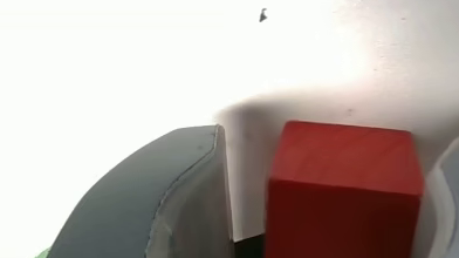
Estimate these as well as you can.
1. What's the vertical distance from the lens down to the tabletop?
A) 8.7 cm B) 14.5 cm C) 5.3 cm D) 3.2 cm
B
